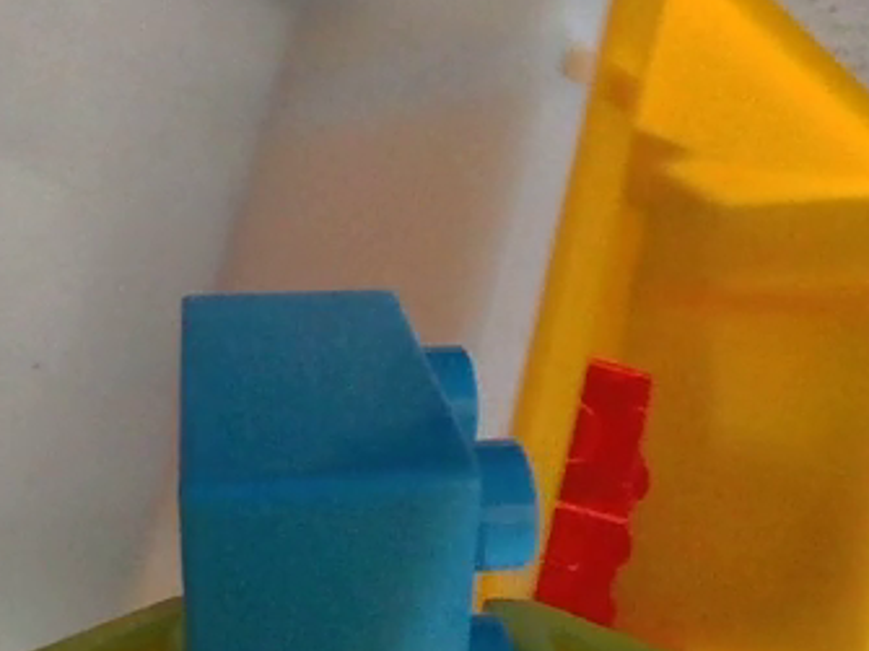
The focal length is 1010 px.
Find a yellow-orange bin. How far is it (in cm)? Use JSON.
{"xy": [779, 320], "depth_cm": 23.9}
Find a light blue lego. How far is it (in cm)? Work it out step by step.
Location: (315, 553)
Endpoints: (188, 603), (468, 603)
Apparent size = 468 - 188 = 280 px
True size ≈ 1.8 cm
Distance from the camera = focal length · true size / apparent size = 1010 · 1.8 / 280 = 6.5 cm
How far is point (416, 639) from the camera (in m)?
0.067
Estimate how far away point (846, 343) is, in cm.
22.5
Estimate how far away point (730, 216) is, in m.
0.249
